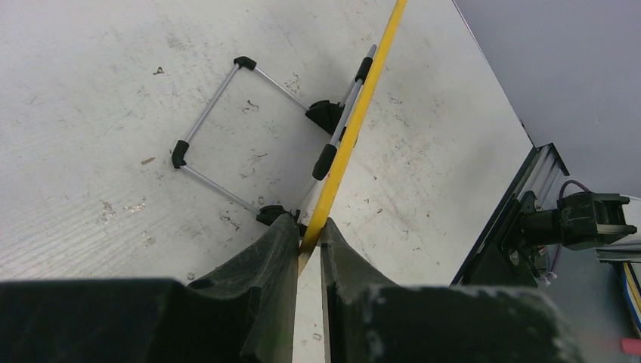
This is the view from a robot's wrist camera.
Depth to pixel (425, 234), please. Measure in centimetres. 46.9 centimetres
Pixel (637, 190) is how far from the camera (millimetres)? 717 millimetres
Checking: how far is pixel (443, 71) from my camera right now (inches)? 23.7 inches
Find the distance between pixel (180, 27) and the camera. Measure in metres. 0.339 metres
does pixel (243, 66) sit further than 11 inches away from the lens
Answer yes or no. yes
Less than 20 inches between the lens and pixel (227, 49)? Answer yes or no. yes
